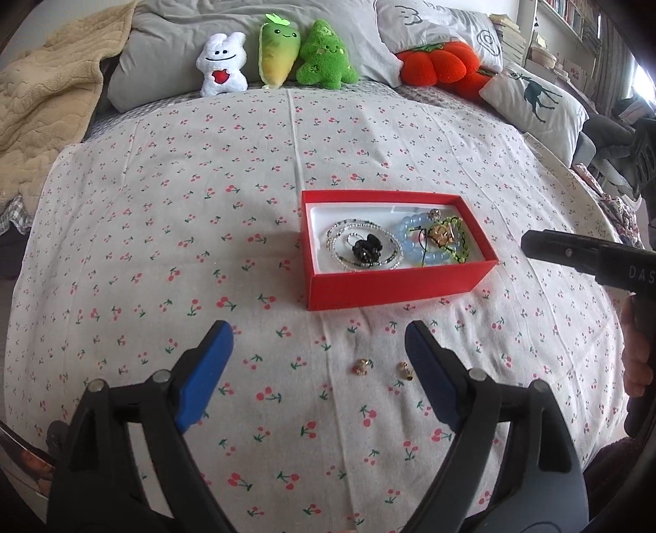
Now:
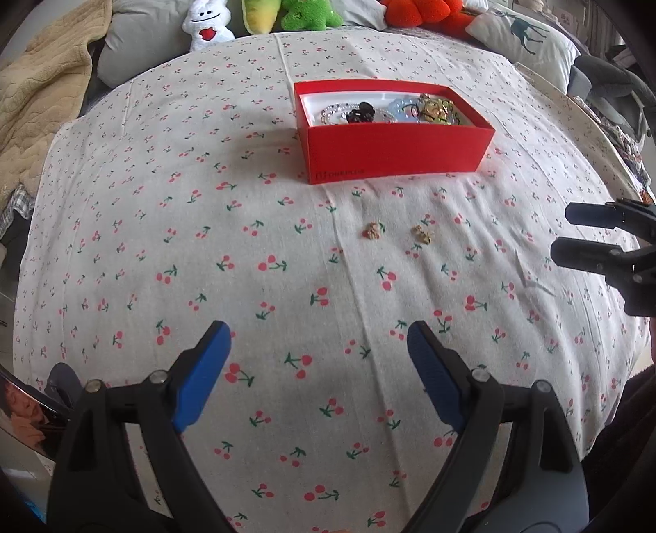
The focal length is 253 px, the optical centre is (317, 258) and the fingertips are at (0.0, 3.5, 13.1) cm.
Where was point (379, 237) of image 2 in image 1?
[367, 373]
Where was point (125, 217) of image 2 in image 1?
[124, 307]
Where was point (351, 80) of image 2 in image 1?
[361, 190]
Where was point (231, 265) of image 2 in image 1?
[231, 391]
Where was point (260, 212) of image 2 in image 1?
[259, 343]
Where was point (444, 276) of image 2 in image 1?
[418, 412]
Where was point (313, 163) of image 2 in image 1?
[313, 298]
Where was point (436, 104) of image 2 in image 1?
[444, 222]
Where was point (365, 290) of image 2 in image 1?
[347, 427]
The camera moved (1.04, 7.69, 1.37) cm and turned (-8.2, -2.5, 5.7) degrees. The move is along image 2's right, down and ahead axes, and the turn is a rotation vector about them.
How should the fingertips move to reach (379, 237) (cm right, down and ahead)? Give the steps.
Match in image 1: (367, 373)
Lens distortion: too large to triangulate
Depth ≈ 17.9 cm
Right of the camera ≈ 4.5 cm
Down from the camera ≈ -1.6 cm
From the fingertips = (right, down, depth) - fingertips = (4.5, -1.6, 17.9) - (0.0, 3.5, 13.1) = (4.5, -5.1, 4.8) cm
Between the fingers? no
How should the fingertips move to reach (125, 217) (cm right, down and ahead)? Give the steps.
Match in image 1: (124, 307)
Lens distortion: too large to triangulate
Depth ≈ 19.2 cm
Right of the camera ≈ -18.7 cm
Down from the camera ≈ -4.0 cm
From the fingertips = (right, down, depth) - fingertips = (-18.7, -4.0, 19.2) - (0.0, 3.5, 13.1) = (-18.7, -7.5, 6.1) cm
Between the fingers? no
